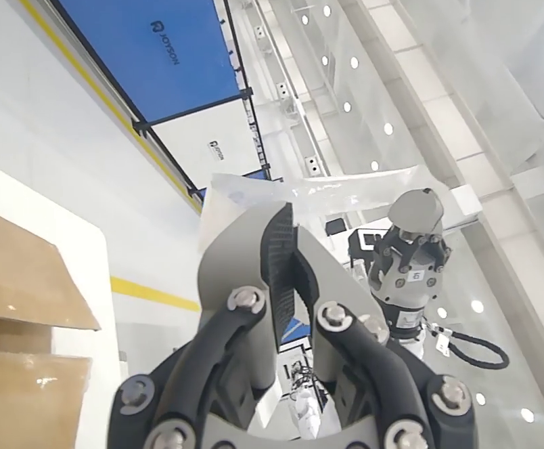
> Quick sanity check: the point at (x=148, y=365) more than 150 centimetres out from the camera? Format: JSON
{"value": true}
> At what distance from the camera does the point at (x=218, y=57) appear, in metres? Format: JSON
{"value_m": 2.623}
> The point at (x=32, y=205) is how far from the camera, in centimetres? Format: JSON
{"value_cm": 56.8}
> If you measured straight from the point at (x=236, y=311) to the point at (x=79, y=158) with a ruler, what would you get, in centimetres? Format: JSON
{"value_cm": 221.0}
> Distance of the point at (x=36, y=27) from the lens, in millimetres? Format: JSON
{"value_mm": 1881}
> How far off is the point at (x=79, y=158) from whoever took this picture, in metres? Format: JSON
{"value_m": 1.946}
